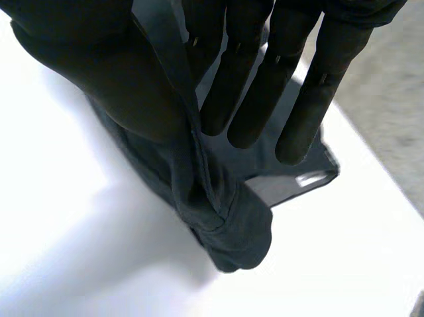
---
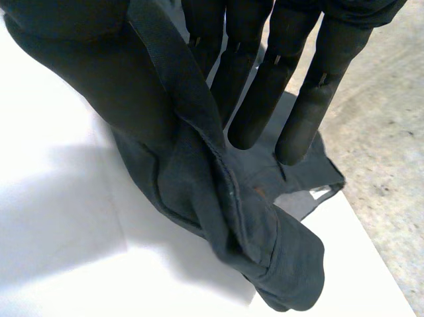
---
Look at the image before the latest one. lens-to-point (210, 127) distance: 0.14 m
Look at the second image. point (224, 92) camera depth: 0.13 m
